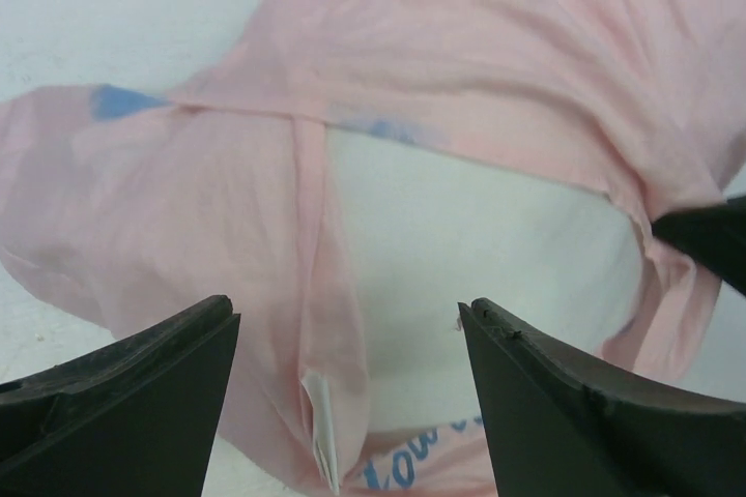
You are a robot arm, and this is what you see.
1. The pink hem at column 332, row 311 — how far ahead of the fingertips along the approach axis? Write n/a for anything that's not in the picture.
30 millimeters
